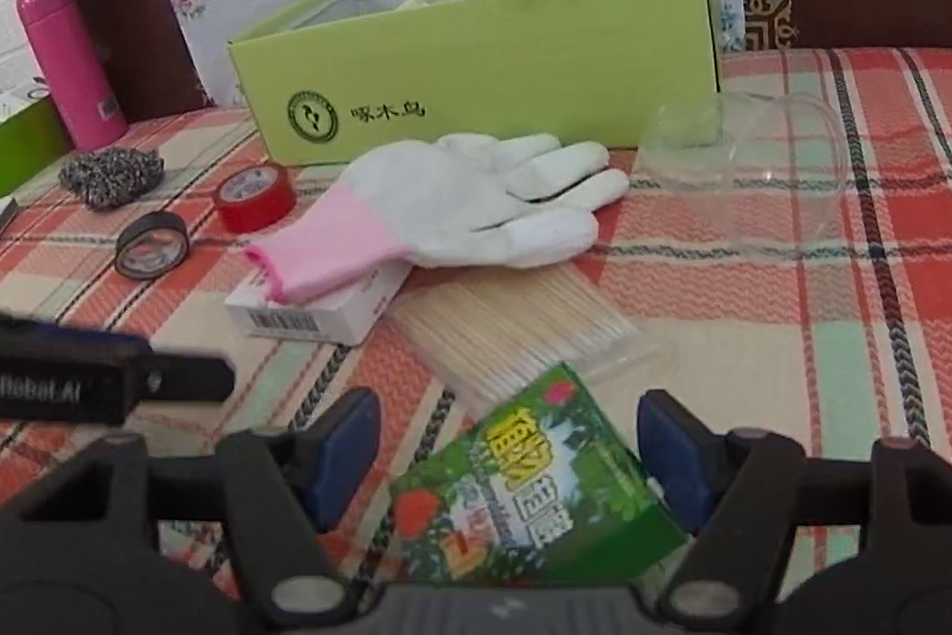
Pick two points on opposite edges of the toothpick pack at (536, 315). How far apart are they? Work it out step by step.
Physical size ≈ 7.2 cm
Endpoints: (415, 353), (602, 295)
Apparent size = √((602 − 415)² + (353 − 295)²) = 196 px
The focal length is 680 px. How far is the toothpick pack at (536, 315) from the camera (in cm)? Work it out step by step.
Distance from the camera = focal length × physical size / apparent size = 680 × 7.2 / 196 = 25.0 cm
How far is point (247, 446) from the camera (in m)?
0.09
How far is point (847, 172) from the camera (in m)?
0.29
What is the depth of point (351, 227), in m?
0.26
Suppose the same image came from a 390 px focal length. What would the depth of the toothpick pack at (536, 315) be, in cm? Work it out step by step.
Distance from the camera = focal length × physical size / apparent size = 390 × 7.2 / 196 = 14.3 cm
